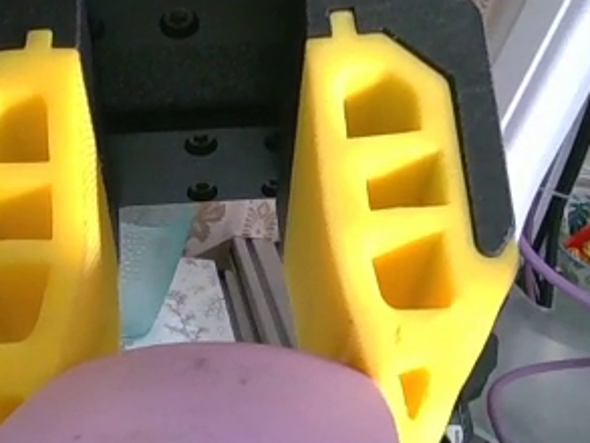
distance between the spot at column 580, row 230 and the spot at column 170, row 156 (millimeters) ... 754
sensor-to-spot at column 206, row 238 distance (millimeters) ... 757
estimated depth of the spot at column 580, row 230 (millimeters) ... 840
the spot at column 566, row 367 range from camera (millimeters) ... 687
distance camera to the spot at column 95, row 7 (millimeters) ... 128
the spot at column 170, row 156 depth estimate (millimeters) ... 156
depth at the spot at column 252, row 371 (millimeters) ... 86
the spot at column 49, row 97 observed depth (millimeters) ... 105
